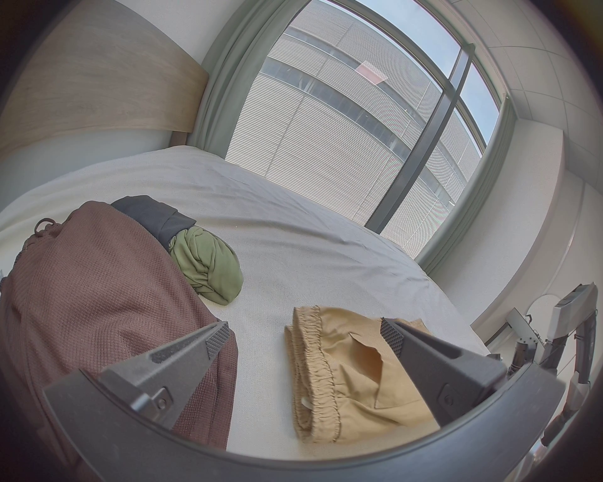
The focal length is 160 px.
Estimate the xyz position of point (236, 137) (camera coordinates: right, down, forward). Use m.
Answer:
(-0.443, -0.704, 0.940)

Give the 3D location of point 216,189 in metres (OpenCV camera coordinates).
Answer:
(-0.280, -0.173, 0.485)

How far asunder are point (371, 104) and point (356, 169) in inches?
21.33

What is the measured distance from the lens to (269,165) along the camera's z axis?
1.088 metres

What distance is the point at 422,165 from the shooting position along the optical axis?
3.624ft

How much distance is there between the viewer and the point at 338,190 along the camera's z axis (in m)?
1.272

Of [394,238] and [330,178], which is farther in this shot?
[394,238]

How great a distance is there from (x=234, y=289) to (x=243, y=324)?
50 millimetres

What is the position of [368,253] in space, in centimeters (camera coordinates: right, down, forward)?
(30.9, 5.4, 71.9)

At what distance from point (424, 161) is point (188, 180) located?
63.77 inches

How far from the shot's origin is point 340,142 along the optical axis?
1.078 m

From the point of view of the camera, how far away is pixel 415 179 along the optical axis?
1161 millimetres

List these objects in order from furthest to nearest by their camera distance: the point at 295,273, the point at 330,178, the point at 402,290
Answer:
1. the point at 330,178
2. the point at 402,290
3. the point at 295,273

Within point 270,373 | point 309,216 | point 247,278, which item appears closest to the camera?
point 270,373

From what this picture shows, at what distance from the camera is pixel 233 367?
0.138 m

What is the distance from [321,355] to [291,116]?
125.2cm

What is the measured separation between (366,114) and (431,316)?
1.344 meters

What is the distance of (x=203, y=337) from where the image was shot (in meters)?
0.063

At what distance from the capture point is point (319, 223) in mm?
698

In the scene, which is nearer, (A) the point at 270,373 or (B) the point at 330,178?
(A) the point at 270,373

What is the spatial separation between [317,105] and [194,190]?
103.3 cm

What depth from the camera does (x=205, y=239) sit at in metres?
0.220

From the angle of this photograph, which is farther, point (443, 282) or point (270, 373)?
point (443, 282)
